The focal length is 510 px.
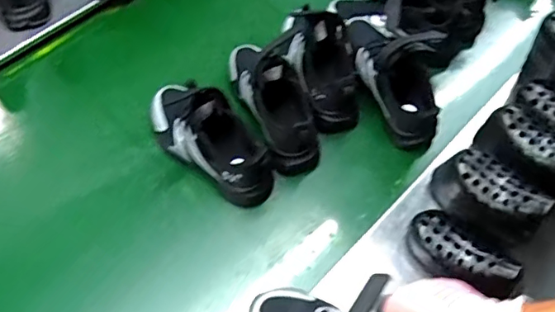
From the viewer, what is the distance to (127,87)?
809 mm

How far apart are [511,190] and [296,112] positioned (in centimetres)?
29.1

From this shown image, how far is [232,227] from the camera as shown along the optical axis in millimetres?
678

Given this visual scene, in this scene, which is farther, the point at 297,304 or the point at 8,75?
the point at 8,75

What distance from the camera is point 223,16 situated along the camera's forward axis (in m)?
0.860

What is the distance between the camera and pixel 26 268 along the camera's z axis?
26.13 inches

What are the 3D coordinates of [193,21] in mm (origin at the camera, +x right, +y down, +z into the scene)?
(-140, -225, 855)

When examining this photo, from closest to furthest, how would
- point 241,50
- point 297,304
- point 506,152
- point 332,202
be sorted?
point 297,304 → point 506,152 → point 332,202 → point 241,50

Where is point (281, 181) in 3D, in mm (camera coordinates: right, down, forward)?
(5, 35, 714)

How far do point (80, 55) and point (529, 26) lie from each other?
0.833 meters

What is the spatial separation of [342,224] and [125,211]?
29.1 cm

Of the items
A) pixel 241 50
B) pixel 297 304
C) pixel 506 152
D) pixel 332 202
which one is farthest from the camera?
pixel 241 50

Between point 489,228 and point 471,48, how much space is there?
0.397m

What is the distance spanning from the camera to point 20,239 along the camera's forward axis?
2.198 feet

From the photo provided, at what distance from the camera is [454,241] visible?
23.20 inches

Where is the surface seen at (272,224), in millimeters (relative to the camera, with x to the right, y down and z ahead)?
(-6, 91, 680)

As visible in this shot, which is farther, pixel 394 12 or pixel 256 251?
pixel 394 12

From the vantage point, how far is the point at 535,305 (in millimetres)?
431

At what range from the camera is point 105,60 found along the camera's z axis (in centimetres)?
82.0

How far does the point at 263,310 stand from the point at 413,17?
0.483m

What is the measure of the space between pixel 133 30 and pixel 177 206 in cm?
33.0

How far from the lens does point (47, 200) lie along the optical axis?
2.286ft

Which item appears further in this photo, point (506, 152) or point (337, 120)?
point (337, 120)
